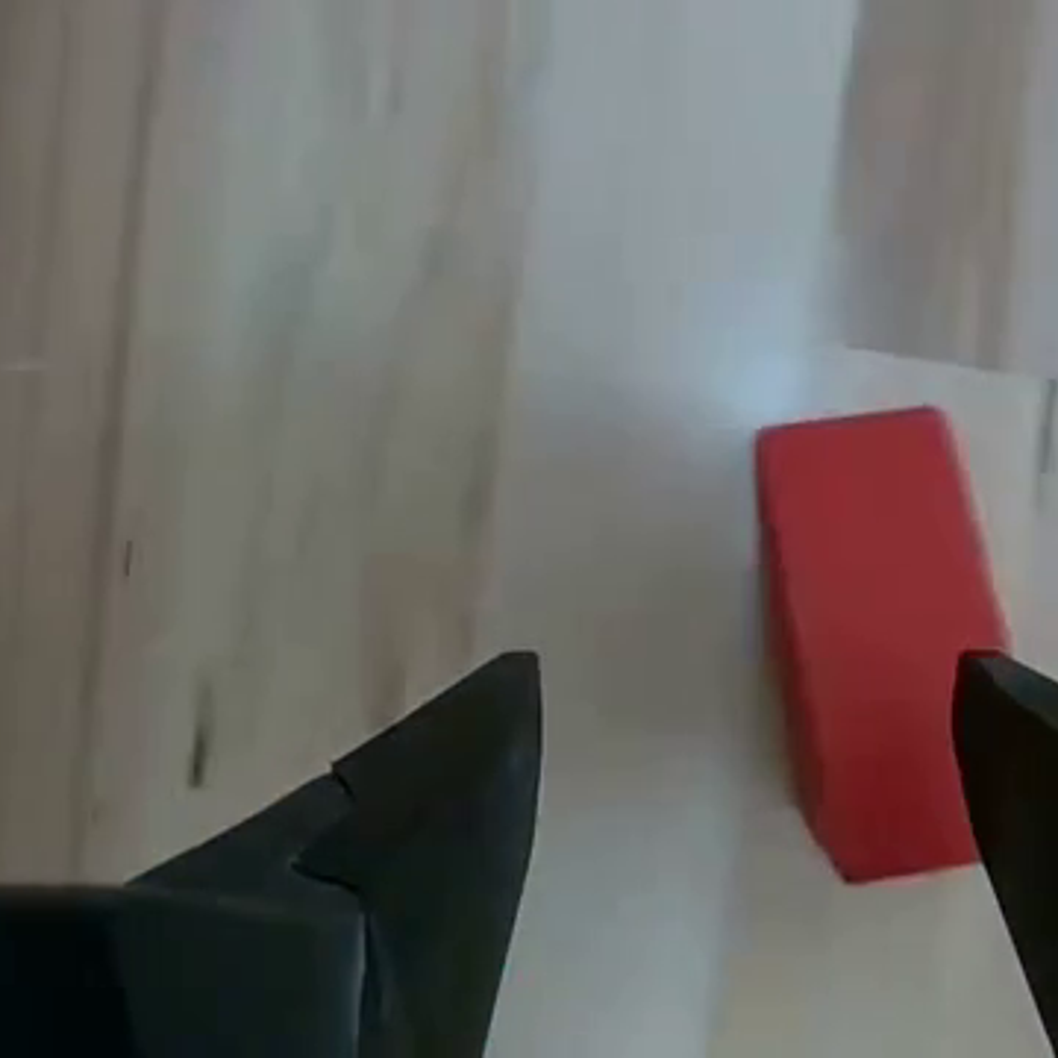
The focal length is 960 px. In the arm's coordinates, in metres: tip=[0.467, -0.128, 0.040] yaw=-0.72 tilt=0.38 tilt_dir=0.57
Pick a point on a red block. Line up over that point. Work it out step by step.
Red block: pixel (877, 642)
Going straight down, the gripper lands at: (691, 655)
Gap right in the image: about 0.024 m
Gap up in the image: about 0.004 m
Image right, in the arm's axes = (cos(yaw), sin(yaw)) = (cos(-0.72), sin(-0.72)) = (0.752, -0.659)
Image up, in the arm's axes = (-sin(yaw), cos(yaw)) = (0.659, 0.752)
Move = gap right * image right + gap up * image up = 0.024 * (0.752, -0.659) + 0.004 * (0.659, 0.752) = (0.021, -0.013) m
Goal = tip + move = (0.467, -0.128) + (0.021, -0.013) = (0.488, -0.141) m
Length of the move = sqrt(0.021^2 + (-0.013)^2) = 0.025 m
Lined up before the move (within 0.02 m)? 0.025 >= 0.02, so no
